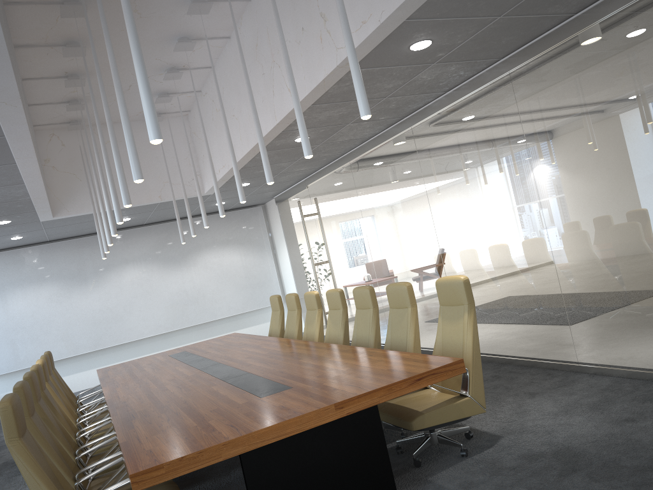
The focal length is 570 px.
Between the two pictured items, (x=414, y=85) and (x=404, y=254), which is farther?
(x=404, y=254)

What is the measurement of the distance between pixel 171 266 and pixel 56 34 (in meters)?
7.26

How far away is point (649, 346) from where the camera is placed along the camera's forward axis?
529cm

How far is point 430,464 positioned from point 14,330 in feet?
33.4

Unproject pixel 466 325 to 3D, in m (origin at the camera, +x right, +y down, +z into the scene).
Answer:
(1.20, 0.69, 4.84)

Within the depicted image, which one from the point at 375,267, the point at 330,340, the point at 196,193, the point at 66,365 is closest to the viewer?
the point at 330,340

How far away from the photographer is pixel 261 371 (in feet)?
17.7

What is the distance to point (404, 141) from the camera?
8.22 meters

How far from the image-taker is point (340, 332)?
6.97 meters

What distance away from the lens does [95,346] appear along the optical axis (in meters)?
12.3

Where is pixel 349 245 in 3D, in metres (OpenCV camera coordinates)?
(0.42, 0.02, 10.47)

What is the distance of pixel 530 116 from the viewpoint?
19.8ft

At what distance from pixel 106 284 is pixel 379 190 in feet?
22.6

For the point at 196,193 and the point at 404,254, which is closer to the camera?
the point at 404,254

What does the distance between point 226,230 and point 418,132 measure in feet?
23.1

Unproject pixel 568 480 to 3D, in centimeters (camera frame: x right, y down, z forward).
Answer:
(162, 157, 378)

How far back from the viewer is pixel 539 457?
4.23 m

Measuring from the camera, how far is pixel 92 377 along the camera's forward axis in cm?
1236

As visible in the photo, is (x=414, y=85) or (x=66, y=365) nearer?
(x=414, y=85)

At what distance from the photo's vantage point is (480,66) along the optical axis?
20.5 ft

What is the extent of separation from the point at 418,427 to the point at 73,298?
9.95 m

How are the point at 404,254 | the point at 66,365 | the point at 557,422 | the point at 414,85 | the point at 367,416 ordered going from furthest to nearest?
1. the point at 66,365
2. the point at 404,254
3. the point at 414,85
4. the point at 557,422
5. the point at 367,416

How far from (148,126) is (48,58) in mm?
4954
